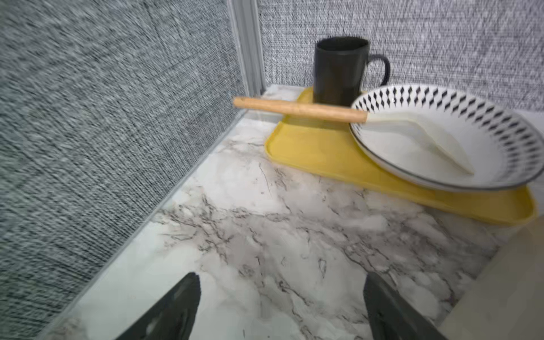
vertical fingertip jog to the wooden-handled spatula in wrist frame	46 mm up
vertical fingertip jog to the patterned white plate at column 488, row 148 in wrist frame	10 mm up
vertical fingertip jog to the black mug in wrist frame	88 mm up
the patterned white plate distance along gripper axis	154 mm
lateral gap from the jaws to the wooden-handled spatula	31 mm to the right
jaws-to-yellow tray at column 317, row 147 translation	55 mm to the right; 0 mm up; 185 mm forward
